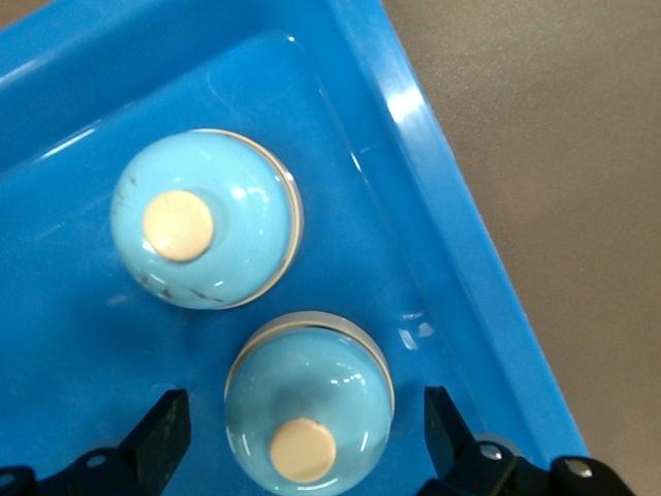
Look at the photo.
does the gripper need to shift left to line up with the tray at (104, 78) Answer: Yes.
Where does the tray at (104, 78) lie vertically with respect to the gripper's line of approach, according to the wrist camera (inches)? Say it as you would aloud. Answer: Five inches up.
